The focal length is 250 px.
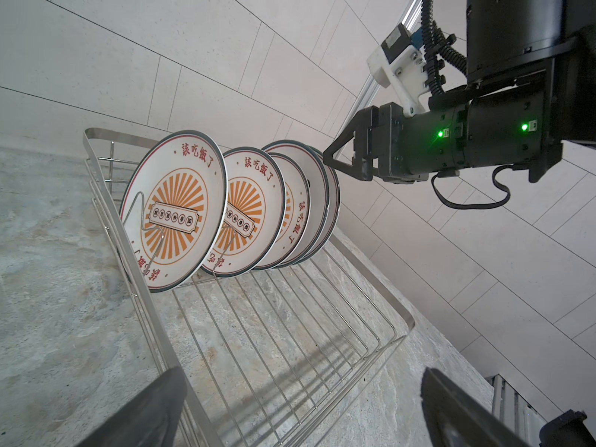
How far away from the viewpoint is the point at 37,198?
0.34 m

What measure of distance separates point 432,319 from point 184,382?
30.23 inches

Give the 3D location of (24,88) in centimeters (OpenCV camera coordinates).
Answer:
(-40.0, -18.4, 38.2)

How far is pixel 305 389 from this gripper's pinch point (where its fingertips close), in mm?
253

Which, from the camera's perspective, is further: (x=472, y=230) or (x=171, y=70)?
(x=472, y=230)

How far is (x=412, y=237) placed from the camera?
2.395 ft

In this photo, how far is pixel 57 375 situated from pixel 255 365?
7.29 inches

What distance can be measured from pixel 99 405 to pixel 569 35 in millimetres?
447

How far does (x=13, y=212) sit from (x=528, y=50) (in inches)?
21.00

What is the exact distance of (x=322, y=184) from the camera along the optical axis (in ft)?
1.23

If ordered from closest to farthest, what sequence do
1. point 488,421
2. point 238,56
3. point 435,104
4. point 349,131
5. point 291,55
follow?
1. point 488,421
2. point 435,104
3. point 349,131
4. point 238,56
5. point 291,55

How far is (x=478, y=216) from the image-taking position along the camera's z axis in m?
0.63

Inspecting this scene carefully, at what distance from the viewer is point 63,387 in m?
0.20

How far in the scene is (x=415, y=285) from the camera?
2.372 ft

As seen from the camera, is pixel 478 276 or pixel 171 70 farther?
pixel 478 276

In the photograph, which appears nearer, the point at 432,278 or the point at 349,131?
the point at 349,131

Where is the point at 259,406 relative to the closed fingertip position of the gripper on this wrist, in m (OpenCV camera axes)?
(-0.043, 0.135, 0.177)

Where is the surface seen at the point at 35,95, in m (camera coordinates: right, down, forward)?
(-0.395, -0.180, 0.393)

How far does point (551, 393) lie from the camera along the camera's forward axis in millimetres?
532

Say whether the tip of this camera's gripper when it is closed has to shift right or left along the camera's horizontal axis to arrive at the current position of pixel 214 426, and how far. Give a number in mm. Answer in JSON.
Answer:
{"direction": "left", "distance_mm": 82}

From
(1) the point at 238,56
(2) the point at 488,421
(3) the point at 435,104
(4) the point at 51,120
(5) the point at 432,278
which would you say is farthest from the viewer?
(5) the point at 432,278

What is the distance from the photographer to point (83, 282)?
281 mm

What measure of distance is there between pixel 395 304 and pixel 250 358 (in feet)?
0.74

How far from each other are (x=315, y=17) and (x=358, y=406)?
28.12 inches

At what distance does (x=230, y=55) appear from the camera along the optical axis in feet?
1.72

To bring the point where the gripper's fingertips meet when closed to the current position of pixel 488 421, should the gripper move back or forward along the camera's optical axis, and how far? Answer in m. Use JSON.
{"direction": "back", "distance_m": 0.028}

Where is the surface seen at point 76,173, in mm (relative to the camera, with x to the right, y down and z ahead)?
(-357, -76, 412)
